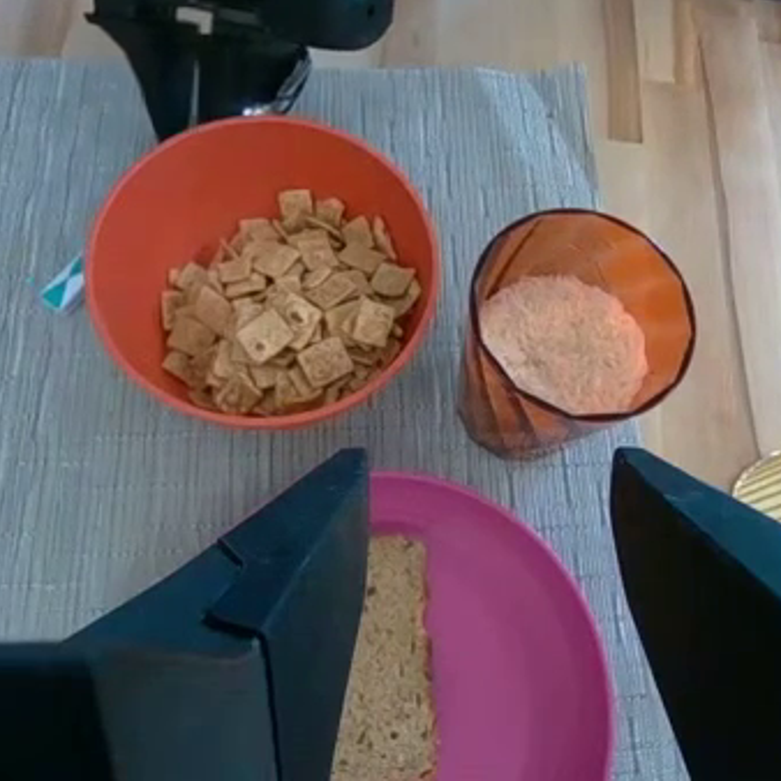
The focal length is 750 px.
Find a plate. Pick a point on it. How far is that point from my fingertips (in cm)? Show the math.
Where the fingertips would meet: pixel (510, 493), depth ≈ 10.9 cm
Plate: pixel (521, 680), depth ≈ 33.3 cm
Forward = object depth - fingertip depth = 33.3 - 10.9 = 22.4 cm
Right of the fingertips ≈ 2.7 cm
Down from the fingertips ≈ 12.2 cm
Distance = √(forward² + right² + down²) = √(22.4² + 2.7² + 12.2²) = 25.6 cm
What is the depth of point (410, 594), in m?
0.33
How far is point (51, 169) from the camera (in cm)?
40.1
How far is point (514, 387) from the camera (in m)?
0.28
